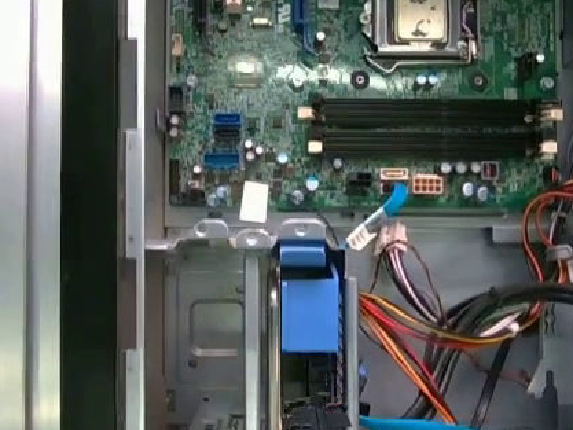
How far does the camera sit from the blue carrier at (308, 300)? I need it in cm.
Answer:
20.1 centimetres.
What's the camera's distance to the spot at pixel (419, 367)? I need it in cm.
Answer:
28.9 centimetres.
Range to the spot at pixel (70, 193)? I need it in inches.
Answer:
7.2 inches.
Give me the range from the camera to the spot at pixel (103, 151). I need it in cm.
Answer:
18.4 centimetres.
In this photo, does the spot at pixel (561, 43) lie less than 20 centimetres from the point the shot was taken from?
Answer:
No.
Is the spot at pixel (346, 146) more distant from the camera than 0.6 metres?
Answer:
No.
